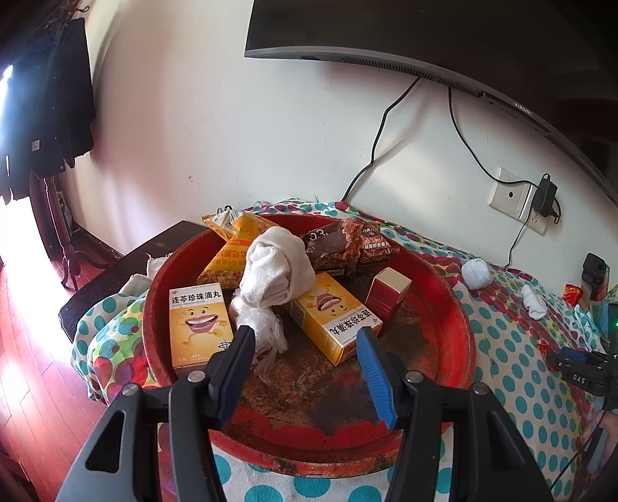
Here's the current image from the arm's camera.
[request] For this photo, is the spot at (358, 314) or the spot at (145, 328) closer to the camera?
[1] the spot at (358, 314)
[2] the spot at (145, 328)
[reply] [2]
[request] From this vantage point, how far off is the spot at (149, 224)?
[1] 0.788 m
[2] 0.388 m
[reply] [1]
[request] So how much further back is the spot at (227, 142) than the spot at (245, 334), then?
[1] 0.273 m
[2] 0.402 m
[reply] [2]
